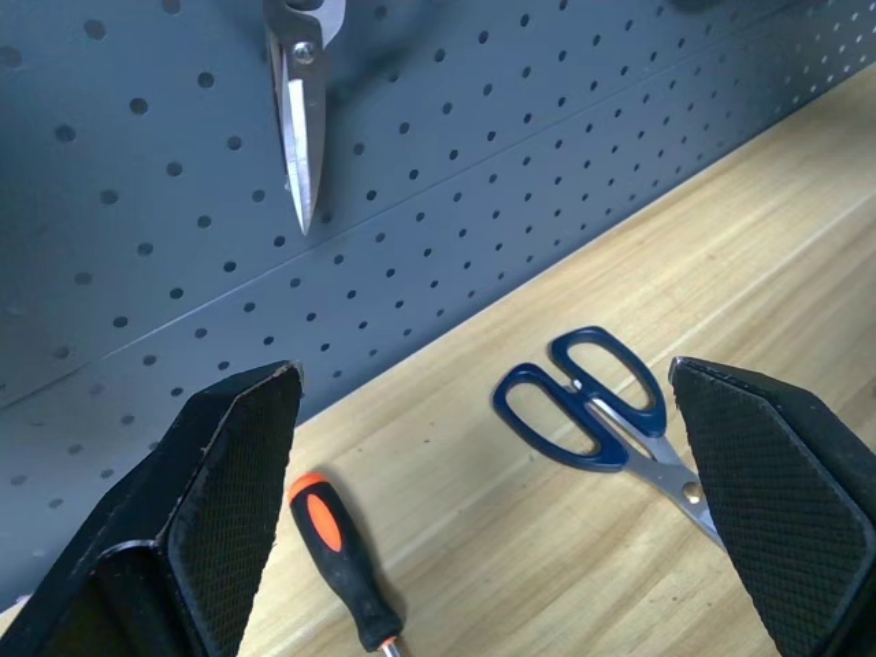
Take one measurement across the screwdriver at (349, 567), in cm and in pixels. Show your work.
True size ≈ 2.2 cm
Opposite edges: (326, 579), (371, 557)
Size in pixels = √((371 − 326)² + (579 − 557)²) = 50 px
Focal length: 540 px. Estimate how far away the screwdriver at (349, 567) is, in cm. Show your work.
Depth = focal length × true size ÷ size in pixels = 540 × 2.2 ÷ 50 = 23.8 cm
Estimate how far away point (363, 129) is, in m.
0.234
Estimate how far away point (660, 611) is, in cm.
22.4
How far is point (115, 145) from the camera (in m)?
0.184
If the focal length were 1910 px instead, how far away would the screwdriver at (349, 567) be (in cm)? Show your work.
Depth = focal length × true size ÷ size in pixels = 1910 × 2.2 ÷ 50 = 84.0 cm
